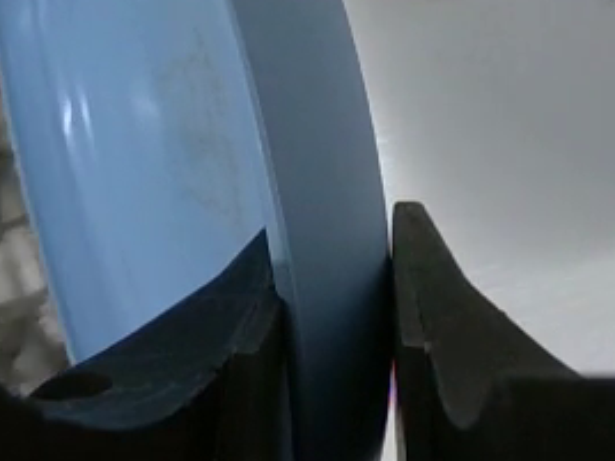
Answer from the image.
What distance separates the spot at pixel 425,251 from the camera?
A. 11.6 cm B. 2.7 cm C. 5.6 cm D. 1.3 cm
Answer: A
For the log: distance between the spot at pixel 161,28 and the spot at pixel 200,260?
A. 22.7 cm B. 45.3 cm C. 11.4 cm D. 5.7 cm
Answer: D
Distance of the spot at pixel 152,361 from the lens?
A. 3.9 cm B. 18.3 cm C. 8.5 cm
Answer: C
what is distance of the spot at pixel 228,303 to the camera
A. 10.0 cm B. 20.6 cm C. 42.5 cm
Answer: A
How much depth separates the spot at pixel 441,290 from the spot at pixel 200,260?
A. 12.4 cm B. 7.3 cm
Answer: A
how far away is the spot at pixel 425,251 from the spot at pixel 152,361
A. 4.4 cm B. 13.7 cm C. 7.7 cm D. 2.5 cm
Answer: A
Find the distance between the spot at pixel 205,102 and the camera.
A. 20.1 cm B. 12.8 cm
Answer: A
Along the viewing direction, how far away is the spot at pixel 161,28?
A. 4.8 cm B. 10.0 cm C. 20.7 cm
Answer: C
